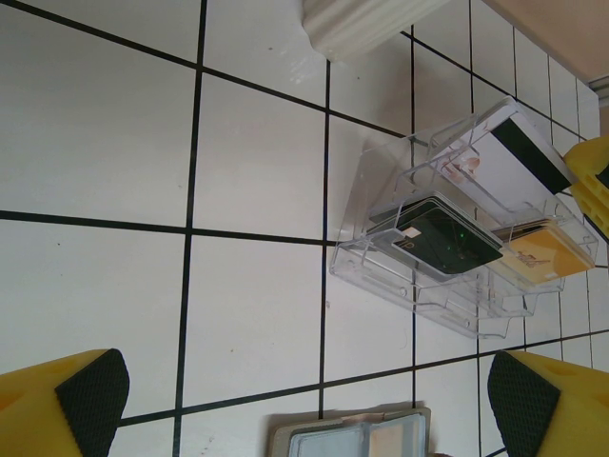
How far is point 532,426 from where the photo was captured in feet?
0.25

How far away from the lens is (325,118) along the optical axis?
11.12 inches

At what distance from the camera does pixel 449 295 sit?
0.35m

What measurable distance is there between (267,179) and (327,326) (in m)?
0.11

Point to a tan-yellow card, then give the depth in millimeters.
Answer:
(547, 260), 299 millimeters

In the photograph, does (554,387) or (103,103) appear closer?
(554,387)

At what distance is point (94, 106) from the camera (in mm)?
192

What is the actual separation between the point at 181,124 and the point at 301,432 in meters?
0.21

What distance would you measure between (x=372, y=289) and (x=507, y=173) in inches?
4.98

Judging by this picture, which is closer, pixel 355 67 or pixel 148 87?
pixel 148 87

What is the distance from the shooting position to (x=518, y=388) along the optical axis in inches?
3.20

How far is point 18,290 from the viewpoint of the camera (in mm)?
169

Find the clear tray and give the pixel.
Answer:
[381,204]

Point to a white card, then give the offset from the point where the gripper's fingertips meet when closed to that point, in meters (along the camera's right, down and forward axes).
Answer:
(514, 153), offset (0.132, -0.083, 0.141)

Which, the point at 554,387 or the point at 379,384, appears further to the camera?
the point at 379,384

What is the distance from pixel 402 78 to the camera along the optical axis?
1.109 feet

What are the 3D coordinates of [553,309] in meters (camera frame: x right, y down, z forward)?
(0.324, 0.102, 0.482)

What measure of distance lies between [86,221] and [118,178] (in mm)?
27

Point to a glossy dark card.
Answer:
[440,241]

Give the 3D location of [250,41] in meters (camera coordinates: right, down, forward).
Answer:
(-0.035, -0.126, 0.249)

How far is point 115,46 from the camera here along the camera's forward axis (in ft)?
0.66
